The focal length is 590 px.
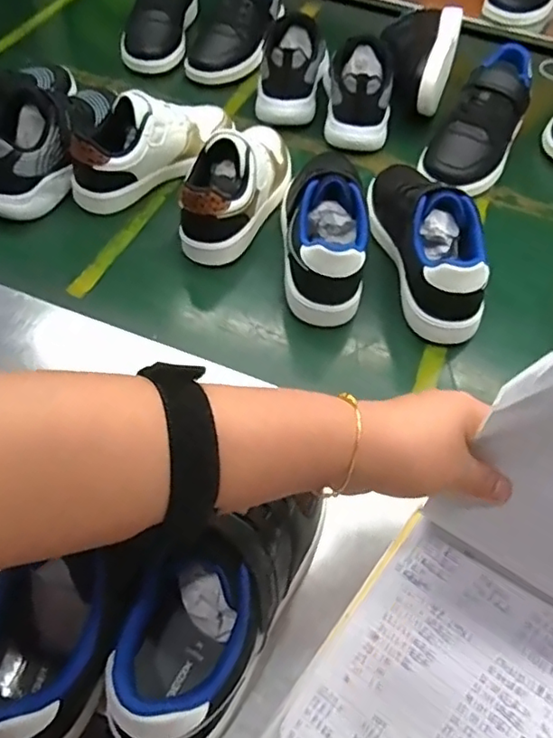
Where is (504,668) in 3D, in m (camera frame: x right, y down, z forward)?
(0.148, 0.194, 0.383)

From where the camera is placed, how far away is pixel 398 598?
1.319ft

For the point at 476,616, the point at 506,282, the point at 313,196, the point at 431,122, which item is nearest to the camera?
the point at 476,616

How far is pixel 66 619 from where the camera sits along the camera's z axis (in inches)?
14.36

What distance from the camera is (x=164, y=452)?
22.8cm

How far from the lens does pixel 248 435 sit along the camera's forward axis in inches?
10.05

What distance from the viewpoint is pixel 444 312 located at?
563 millimetres

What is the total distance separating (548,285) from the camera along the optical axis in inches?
27.82

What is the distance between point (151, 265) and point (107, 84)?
0.29 meters

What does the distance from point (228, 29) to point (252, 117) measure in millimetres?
123

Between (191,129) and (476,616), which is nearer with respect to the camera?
(476,616)

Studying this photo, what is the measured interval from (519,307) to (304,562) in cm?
47.8

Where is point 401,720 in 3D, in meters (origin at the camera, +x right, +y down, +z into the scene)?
(0.076, 0.214, 0.361)

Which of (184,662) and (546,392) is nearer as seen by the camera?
(546,392)

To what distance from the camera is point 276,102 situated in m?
0.73

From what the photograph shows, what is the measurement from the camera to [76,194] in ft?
2.16

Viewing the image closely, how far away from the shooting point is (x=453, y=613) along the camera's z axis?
0.40 m

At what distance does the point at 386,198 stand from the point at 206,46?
36.6 cm

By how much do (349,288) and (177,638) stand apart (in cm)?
33.5

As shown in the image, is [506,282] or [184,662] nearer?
[184,662]

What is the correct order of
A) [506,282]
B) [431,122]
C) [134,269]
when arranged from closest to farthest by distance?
1. [134,269]
2. [506,282]
3. [431,122]

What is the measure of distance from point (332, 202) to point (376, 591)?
0.36 meters

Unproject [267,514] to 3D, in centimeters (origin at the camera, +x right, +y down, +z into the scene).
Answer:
(-0.5, 9.0, 36.6)
